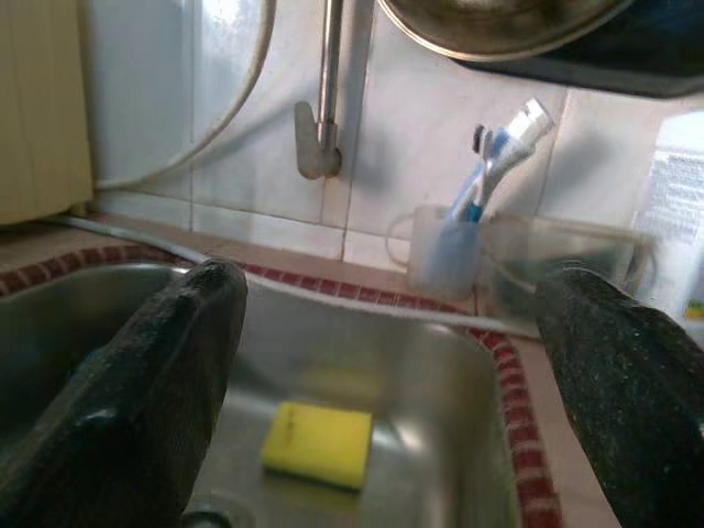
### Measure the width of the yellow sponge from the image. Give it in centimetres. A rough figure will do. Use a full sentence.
The real-world width of the yellow sponge is close to 10 centimeters.

